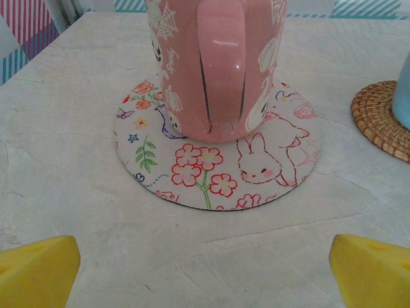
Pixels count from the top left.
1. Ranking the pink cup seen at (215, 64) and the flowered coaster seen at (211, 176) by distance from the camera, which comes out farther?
The flowered coaster
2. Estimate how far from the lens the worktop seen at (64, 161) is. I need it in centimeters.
19.9 cm
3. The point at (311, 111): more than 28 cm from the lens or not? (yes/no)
No
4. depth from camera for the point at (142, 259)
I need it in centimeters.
14.7 cm
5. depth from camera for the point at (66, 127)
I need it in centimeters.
22.4 cm
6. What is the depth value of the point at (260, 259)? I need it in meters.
0.144 m
